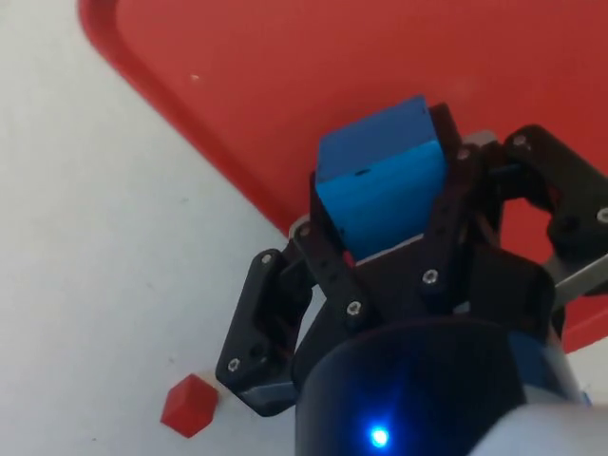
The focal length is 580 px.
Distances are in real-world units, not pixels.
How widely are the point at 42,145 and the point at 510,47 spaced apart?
0.913ft

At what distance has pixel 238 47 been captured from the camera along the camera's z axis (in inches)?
12.53

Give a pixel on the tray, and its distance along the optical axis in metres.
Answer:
(247, 85), 0.329 metres

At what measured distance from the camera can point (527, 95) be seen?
33.1 cm

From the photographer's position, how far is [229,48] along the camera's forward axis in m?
0.318

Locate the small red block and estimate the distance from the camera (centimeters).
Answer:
(189,405), 42.4 centimeters

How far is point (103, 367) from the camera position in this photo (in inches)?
17.56

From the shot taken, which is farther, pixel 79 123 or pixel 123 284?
pixel 123 284

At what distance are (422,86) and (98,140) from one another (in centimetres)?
19.4

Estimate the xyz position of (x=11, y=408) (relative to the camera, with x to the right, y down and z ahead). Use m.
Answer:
(-0.238, 0.138, 0.471)

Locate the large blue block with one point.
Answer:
(380,180)

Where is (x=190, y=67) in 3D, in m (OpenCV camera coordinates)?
(-0.064, -0.095, 0.324)

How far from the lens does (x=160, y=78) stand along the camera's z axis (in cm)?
32.6

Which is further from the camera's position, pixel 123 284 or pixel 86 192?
pixel 123 284

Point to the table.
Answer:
(104, 266)

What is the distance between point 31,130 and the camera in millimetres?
349

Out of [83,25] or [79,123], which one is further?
[79,123]

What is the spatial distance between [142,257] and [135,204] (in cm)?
4.1

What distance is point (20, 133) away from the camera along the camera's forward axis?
35.0cm

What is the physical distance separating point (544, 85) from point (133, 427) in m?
0.398

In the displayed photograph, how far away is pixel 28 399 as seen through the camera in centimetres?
46.5
